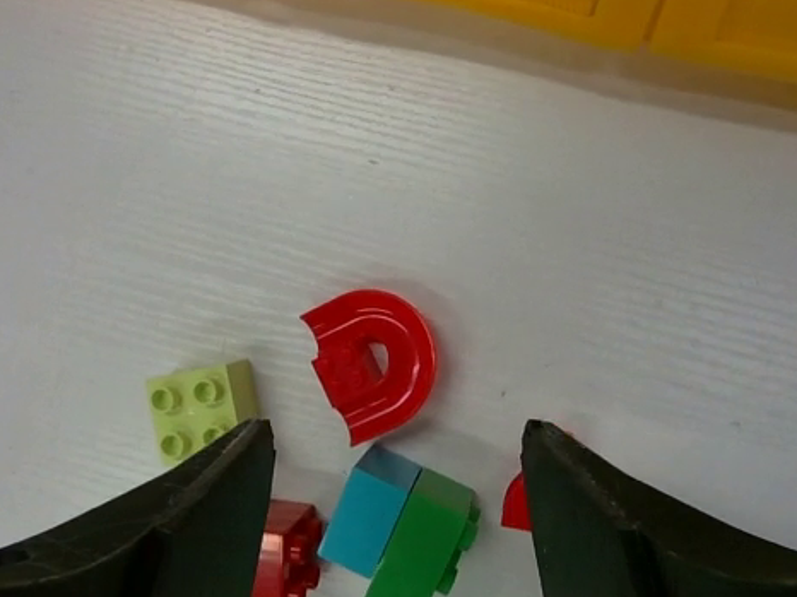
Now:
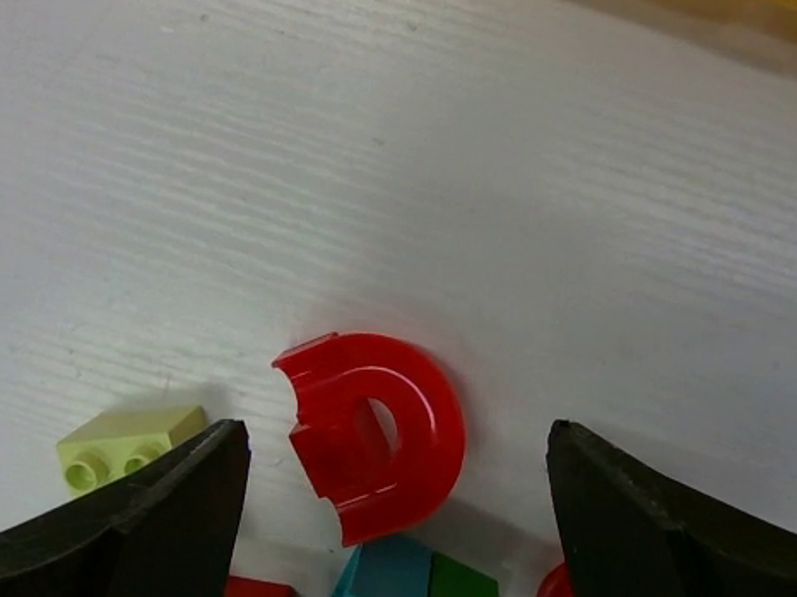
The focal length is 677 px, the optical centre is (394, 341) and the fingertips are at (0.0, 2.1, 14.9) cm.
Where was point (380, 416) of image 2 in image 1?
[375, 350]
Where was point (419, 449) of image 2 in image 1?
[404, 368]
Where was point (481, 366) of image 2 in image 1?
[450, 314]
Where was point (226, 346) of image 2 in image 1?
[266, 308]
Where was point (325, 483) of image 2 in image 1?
[337, 399]
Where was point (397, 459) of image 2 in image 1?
[388, 381]
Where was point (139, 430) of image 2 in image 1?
[205, 367]
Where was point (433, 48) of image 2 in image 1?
[405, 100]
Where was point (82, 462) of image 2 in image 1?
[164, 388]
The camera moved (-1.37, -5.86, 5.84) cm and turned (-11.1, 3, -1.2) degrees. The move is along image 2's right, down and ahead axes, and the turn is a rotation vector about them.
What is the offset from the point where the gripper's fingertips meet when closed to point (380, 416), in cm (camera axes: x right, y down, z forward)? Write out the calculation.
Match in image 1: (375, 350)
Lens distortion: small
Corrected for the turn = (375, 350) rotated by (11.1, -3, 1.2) degrees = (340, 217)
Parallax in y = 217 − 416 = -199 px
Pixels from centre = 217 − 341 = -124 px
Depth = (focal length × move down − pixels from centre × move ahead) ÷ parallax = (677 × (-5.86) − (-124) × 5.84) ÷ (-199) = (-3967.22 − (-724.16)) ÷ (-199) = -3243.06 ÷ (-199) = 16.3 cm
Right of the camera = (x − centre x) × depth ÷ focal length = (380 − 394) × 16.3 ÷ 677 = -0.3 cm
Down from the camera = (y − centre y) × depth ÷ focal length = (416 − 341) × 16.3 ÷ 677 = 1.8 cm
From the fingertips = (right, down, depth) − fingertips = (-0.3, 1.8, 16.3) − (0.0, 2.1, 14.9) = (-0.3, -0.3, 1.4) cm
Between the fingers? maybe
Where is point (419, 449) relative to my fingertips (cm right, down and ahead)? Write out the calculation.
Match in image 1: (404, 368)
Lens distortion: small
Corrected for the turn = (404, 368) rotated by (11.1, -3, 1.2) degrees = (369, 236)
Parallax in y = 236 − 449 = -213 px
Pixels from centre = 236 − 341 = -105 px
Depth = (focal length × move down − pixels from centre × move ahead) ÷ parallax = (677 × (-5.86) − (-105) × 5.84) ÷ (-213) = (-3967.22 − (-613.2)) ÷ (-213) = -3354.02 ÷ (-213) = 15.7 cm
Right of the camera = (x − centre x) × depth ÷ focal length = (419 − 394) × 15.7 ÷ 677 = 0.6 cm
Down from the camera = (y − centre y) × depth ÷ focal length = (449 − 341) × 15.7 ÷ 677 = 2.5 cm
From the fingertips = (right, down, depth) − fingertips = (0.6, 2.5, 15.7) − (0.0, 2.1, 14.9) = (0.6, 0.4, 0.8) cm
Between the fingers? yes
